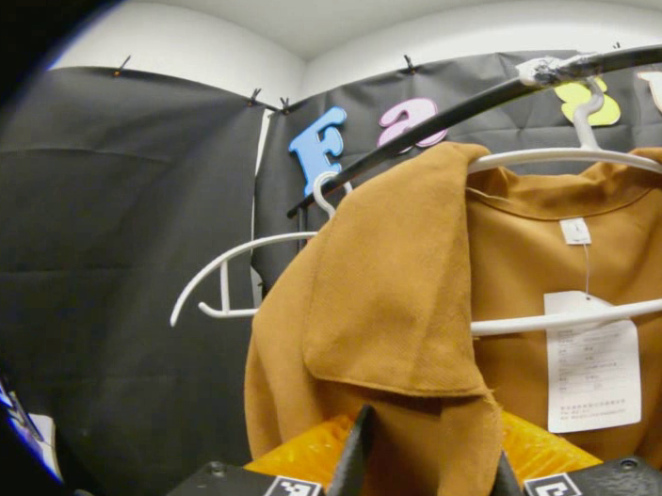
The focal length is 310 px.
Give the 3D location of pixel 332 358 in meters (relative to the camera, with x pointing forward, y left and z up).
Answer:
(0.098, 0.001, -0.042)

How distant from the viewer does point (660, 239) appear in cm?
8.9

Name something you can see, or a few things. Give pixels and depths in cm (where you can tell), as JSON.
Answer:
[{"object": "brown garment", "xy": [386, 288], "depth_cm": 9.4}, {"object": "white hanger", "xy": [573, 156]}, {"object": "white paper tag", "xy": [593, 363], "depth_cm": 9.6}]

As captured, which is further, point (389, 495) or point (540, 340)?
point (540, 340)

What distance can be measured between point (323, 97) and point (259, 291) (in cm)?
86.5

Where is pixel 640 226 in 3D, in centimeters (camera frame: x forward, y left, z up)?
(9.6, -16.0, 2.0)

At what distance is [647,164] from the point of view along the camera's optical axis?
86 mm

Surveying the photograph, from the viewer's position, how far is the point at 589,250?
11.0 centimetres

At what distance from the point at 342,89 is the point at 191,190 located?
0.69 meters

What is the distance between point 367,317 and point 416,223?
0.131ft

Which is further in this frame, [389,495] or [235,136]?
[235,136]

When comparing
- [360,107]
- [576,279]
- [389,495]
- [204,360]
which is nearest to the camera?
[389,495]

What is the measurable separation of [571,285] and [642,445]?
0.410 feet

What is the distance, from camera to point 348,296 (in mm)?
103

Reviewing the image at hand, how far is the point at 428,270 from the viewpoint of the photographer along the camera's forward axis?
0.09 m

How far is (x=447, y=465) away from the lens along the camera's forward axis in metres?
0.06

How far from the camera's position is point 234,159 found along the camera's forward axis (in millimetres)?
1025

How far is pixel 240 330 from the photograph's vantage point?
0.88 m
